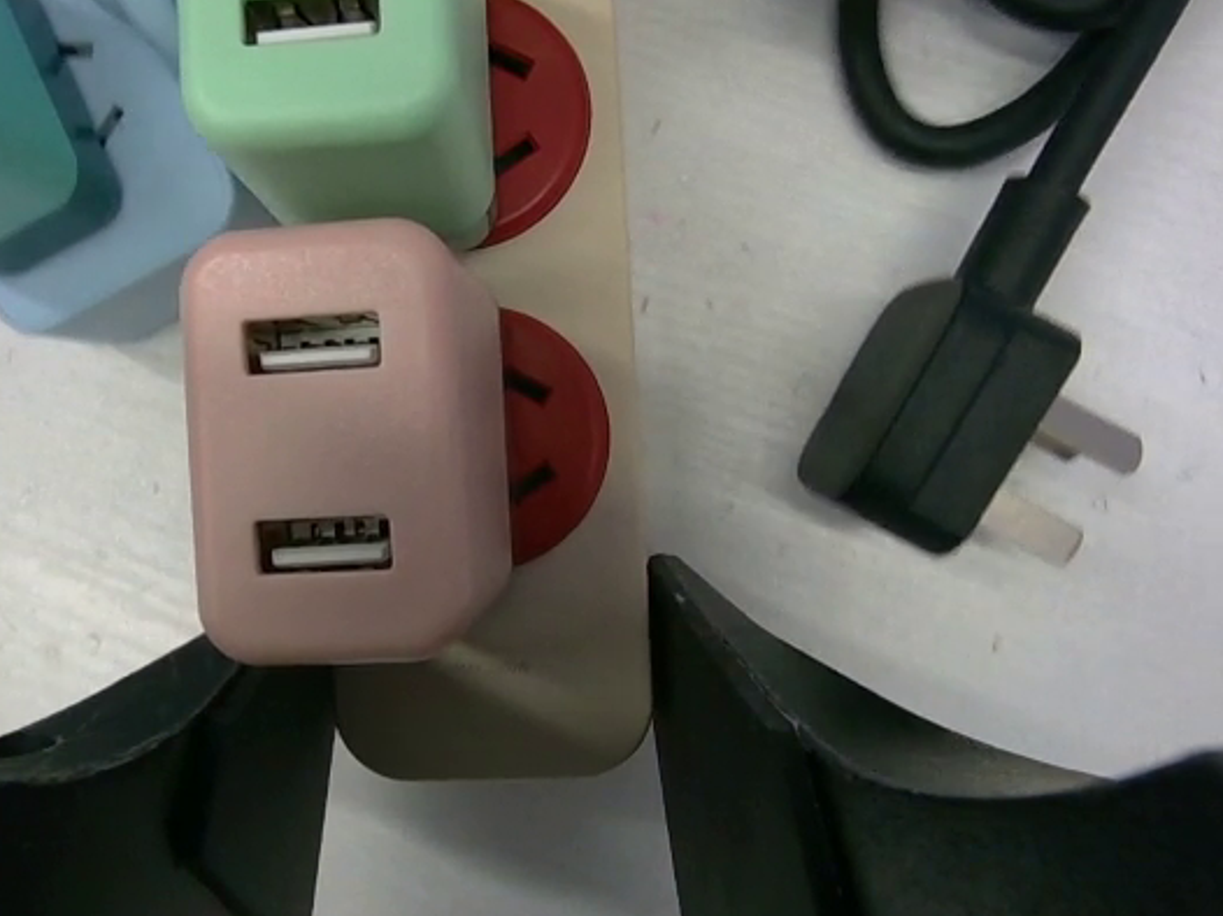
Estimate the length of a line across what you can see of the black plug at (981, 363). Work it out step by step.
Physical span ≈ 4.1 cm
Edges: (887, 310), (1141, 452)
Span in the image = √((1141 - 887)² + (452 - 310)²) = 291 px
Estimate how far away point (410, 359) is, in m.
0.08
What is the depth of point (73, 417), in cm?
16.6
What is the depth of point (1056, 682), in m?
0.15
